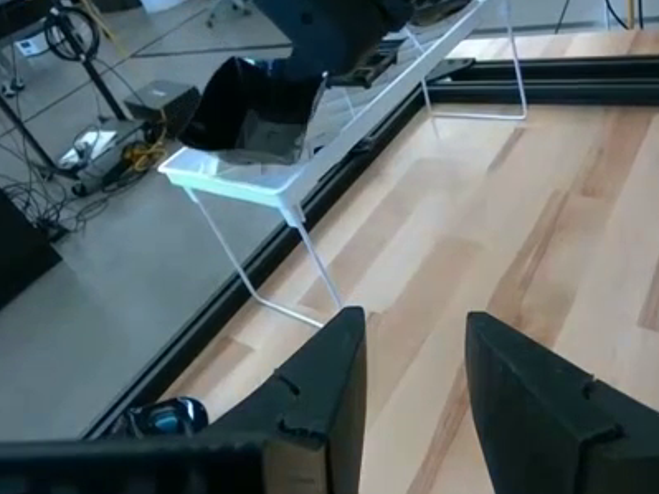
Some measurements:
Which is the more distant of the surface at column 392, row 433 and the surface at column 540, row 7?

Farther: the surface at column 540, row 7

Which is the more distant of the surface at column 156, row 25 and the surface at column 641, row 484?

Farther: the surface at column 156, row 25

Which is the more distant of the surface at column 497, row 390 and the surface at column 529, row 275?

Farther: the surface at column 529, row 275

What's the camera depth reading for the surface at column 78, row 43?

116.4 inches, roughly.

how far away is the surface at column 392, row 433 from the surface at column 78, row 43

It comes to 125.7 inches.

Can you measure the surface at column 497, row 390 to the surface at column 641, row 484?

I get 1.4 inches.

